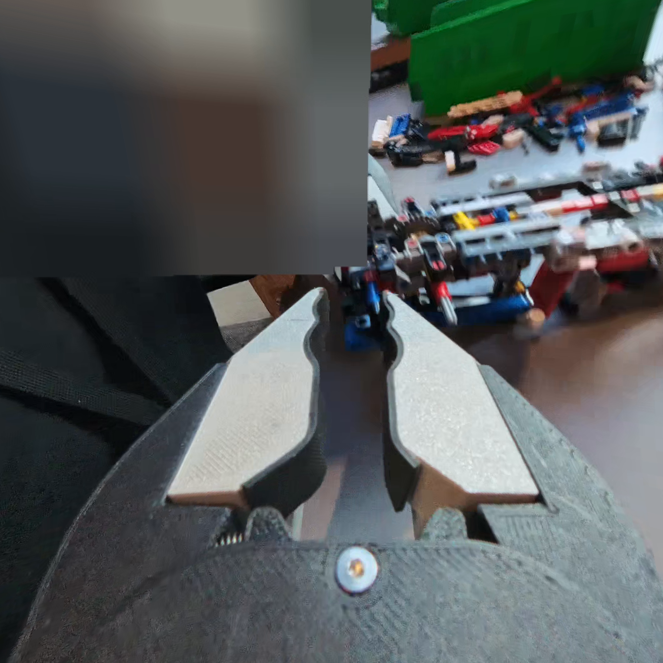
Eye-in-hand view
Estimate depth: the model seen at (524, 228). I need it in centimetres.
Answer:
17.0 centimetres
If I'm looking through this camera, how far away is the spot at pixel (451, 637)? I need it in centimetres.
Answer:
4.3 centimetres
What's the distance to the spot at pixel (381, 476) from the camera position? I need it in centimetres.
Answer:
18.1 centimetres
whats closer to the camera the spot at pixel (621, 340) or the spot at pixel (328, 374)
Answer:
the spot at pixel (621, 340)
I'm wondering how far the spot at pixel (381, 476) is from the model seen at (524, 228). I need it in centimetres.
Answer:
14.6 centimetres
